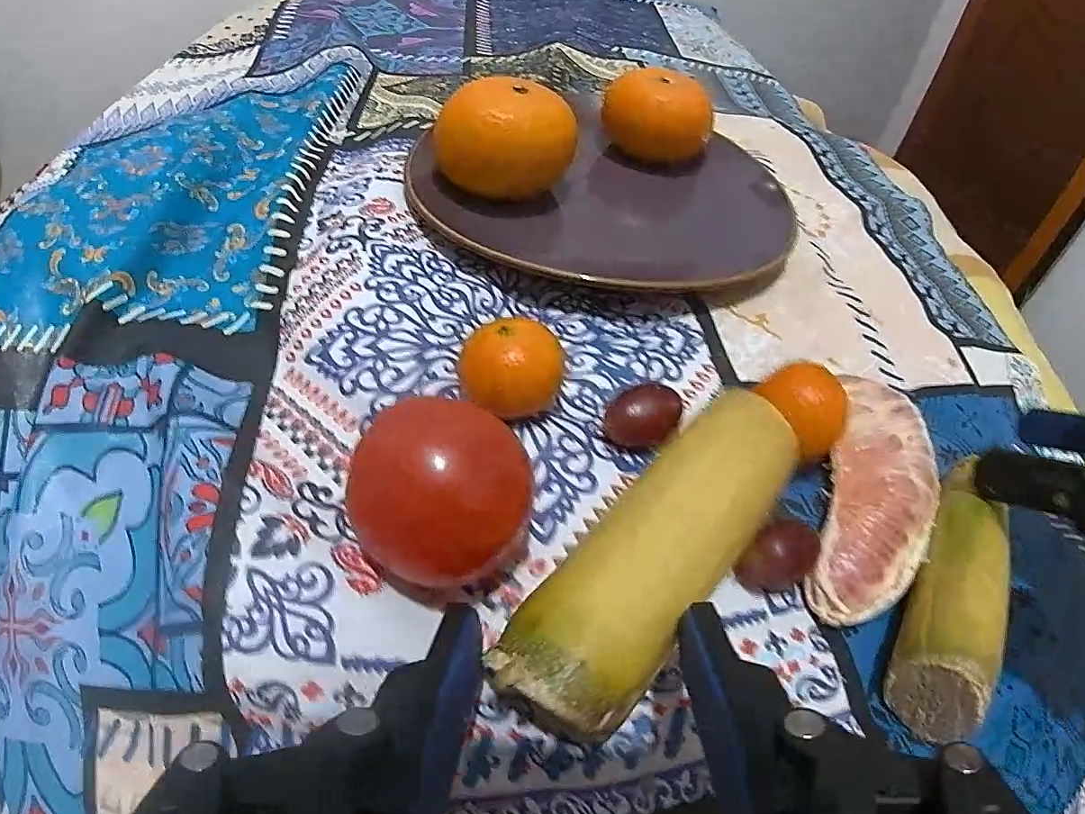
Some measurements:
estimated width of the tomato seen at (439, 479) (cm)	4.4
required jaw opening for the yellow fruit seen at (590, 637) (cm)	3.1
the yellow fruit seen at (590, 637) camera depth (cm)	10.8
